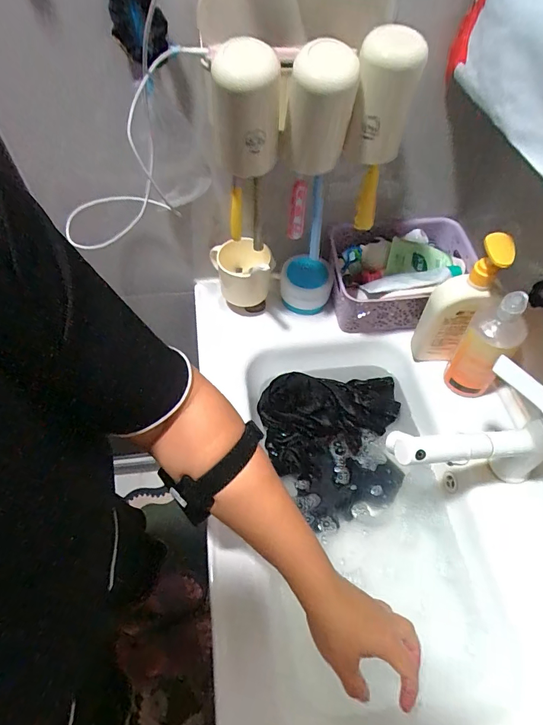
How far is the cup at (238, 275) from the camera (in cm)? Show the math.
Endpoints: (244, 237), (244, 313)
Actual size ≈ 13.1 cm
Size in pixels = 313 - 237 = 76 px
Focal length ≈ 400 px
Depth = focal length · actual size / size in pixels = 400 · 13.1 / 76 = 68.9 cm
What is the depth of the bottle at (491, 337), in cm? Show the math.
Endpoints: (525, 293), (453, 392)
Actual size ≈ 17.1 cm
Size in pixels = √((525 - 453)² + (392 - 293)²) = 122 px
Depth = focal length · actual size / size in pixels = 400 · 17.1 / 122 = 56.1 cm
